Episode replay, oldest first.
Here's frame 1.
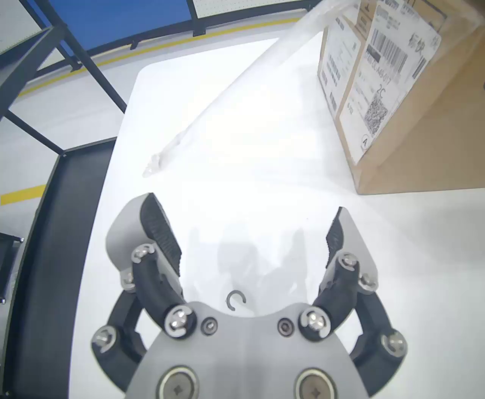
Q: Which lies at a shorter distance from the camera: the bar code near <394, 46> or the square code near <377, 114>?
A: bar code
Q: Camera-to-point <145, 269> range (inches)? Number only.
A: 3.0
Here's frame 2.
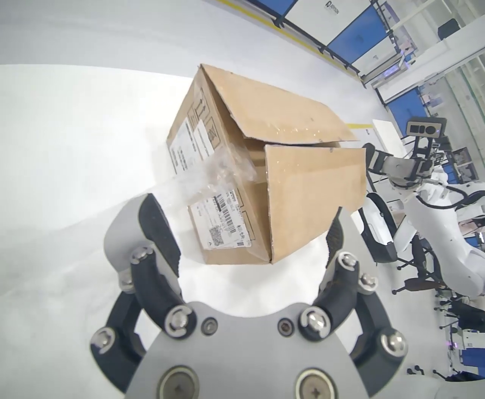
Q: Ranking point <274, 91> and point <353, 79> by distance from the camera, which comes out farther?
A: point <353, 79>
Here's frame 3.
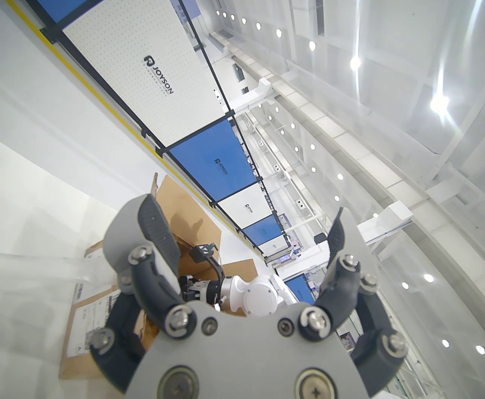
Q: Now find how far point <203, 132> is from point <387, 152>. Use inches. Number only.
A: 217.7
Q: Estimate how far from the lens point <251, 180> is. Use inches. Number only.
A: 136.2
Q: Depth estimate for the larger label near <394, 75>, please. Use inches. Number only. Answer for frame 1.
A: 4.8
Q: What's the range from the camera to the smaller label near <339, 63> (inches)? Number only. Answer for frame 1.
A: 8.3
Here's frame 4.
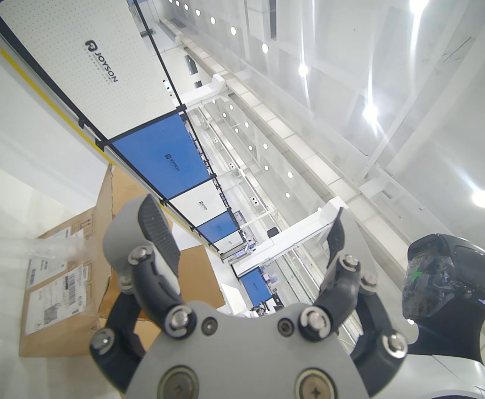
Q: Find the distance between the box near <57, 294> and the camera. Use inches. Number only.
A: 11.2
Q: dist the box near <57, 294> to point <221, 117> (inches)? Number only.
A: 334.7
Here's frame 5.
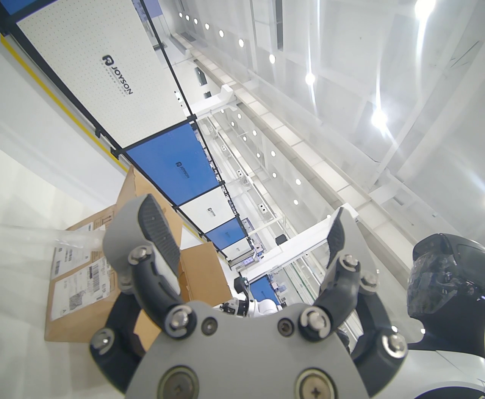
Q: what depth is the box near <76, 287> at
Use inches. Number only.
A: 12.6
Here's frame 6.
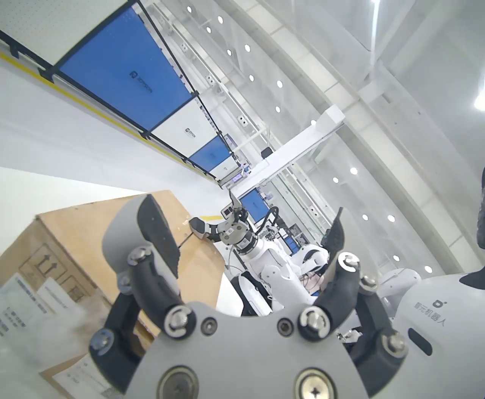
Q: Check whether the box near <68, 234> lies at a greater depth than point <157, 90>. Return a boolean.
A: false
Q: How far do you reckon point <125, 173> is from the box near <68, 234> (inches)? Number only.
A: 83.1
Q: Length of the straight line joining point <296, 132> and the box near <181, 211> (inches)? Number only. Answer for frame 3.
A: 333.4
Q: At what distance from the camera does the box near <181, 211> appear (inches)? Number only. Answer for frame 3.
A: 18.4
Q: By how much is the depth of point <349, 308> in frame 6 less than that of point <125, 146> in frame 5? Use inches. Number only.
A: 89.2
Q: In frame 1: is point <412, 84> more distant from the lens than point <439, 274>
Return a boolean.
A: false
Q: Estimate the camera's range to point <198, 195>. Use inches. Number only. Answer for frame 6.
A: 149.6
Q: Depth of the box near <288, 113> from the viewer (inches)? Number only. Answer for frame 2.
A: 10.1
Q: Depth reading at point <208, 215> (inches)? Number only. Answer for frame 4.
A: 179.0
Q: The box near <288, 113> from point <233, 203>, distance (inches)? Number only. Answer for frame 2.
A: 6.2
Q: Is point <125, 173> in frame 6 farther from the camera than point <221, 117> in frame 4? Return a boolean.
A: false
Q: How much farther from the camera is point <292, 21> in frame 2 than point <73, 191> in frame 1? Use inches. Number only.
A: 76.6
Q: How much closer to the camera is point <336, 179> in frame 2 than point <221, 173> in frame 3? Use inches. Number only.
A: 111.2
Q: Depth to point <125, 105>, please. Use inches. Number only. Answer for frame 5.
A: 78.3
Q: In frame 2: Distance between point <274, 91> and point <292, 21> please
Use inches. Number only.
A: 133.4
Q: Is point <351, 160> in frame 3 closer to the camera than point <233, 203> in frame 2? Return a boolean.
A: false
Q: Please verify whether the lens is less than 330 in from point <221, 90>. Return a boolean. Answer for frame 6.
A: true
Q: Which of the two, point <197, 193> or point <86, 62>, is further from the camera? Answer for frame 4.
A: point <197, 193>
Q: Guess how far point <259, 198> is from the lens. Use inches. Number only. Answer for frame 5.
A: 289.3
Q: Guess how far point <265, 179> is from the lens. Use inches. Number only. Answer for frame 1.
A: 9.0
